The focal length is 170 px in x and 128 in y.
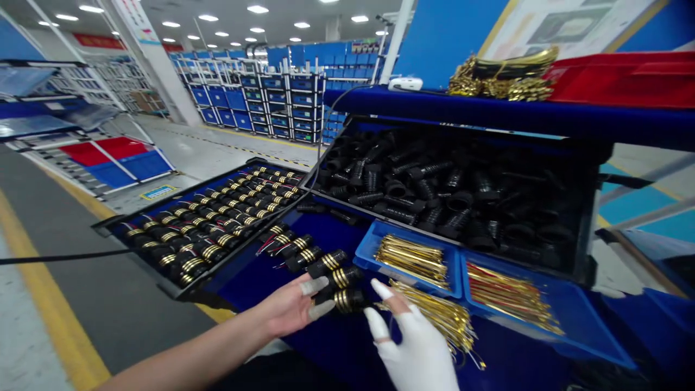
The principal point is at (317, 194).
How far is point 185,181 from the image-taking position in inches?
105.88

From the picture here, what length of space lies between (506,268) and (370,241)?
28.9 cm

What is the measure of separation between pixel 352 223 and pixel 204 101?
18.609ft

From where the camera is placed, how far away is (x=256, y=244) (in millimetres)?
447

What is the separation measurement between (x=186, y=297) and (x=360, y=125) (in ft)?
2.49

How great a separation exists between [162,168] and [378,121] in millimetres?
3160

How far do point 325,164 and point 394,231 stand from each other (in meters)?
0.32

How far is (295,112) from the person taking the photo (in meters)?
2.94

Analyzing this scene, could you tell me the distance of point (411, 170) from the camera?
39.4cm

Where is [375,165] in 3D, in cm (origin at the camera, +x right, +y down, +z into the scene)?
(15.0, -9.9, 44.1)

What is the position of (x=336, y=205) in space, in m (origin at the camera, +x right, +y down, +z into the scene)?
(0.055, 0.042, 0.484)

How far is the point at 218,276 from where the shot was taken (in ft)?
1.27

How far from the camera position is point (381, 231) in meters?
0.47

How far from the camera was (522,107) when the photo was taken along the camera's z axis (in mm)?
314

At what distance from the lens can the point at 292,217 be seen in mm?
548

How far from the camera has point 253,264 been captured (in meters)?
0.42

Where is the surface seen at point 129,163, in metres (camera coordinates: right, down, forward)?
(-2.452, -0.533, 2.201)
